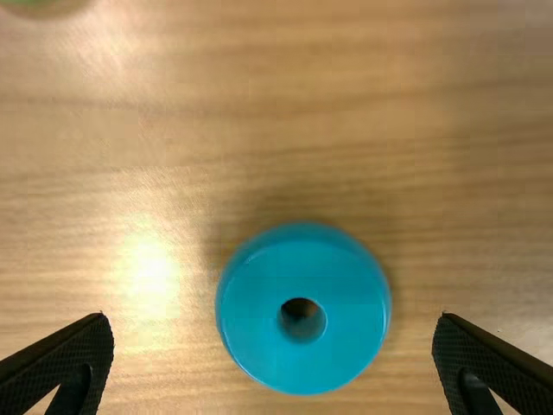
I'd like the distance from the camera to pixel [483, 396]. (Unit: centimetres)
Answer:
7.9 centimetres
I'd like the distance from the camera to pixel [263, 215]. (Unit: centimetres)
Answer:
13.2 centimetres
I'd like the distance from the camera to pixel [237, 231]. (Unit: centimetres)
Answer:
13.4 centimetres
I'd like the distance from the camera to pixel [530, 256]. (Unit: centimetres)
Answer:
12.7 centimetres
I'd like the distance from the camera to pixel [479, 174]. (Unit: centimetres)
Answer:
12.4 centimetres
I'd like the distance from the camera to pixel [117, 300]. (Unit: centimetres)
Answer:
14.2 centimetres
